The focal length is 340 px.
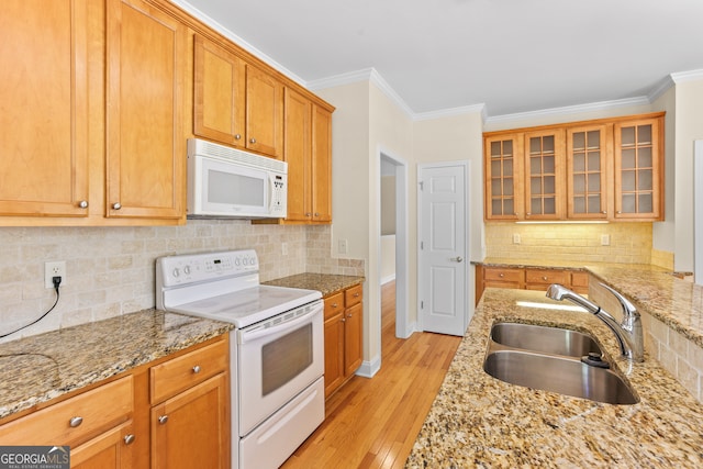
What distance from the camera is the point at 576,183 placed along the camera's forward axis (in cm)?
365

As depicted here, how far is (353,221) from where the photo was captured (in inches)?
117

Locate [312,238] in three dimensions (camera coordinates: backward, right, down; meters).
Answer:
(-3.18, -0.37, 0.04)

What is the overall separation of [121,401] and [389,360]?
2507 millimetres

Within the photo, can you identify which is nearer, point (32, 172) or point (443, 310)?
point (32, 172)

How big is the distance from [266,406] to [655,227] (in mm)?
4115

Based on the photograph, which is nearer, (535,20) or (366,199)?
(535,20)

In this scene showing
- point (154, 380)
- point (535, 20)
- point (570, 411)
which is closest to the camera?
point (570, 411)

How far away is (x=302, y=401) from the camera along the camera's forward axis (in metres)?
2.03

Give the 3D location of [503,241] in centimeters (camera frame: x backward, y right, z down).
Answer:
(-427, 193, 8)

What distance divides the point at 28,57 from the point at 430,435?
175 centimetres

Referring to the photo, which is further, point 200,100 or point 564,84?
point 564,84

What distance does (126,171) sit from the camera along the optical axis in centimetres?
149

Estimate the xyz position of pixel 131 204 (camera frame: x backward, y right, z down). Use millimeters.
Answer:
(-1506, -987, -133)

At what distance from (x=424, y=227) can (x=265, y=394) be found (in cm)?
286

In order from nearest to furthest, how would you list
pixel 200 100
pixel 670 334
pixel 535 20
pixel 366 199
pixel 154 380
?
pixel 670 334 → pixel 154 380 → pixel 200 100 → pixel 535 20 → pixel 366 199

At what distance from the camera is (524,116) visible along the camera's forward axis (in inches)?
160

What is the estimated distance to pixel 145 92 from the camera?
156 cm

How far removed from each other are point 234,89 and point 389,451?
2.38m

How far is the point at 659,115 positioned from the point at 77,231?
187 inches

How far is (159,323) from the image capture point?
1.62 metres

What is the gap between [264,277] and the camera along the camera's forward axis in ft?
8.86

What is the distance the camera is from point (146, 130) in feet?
5.15
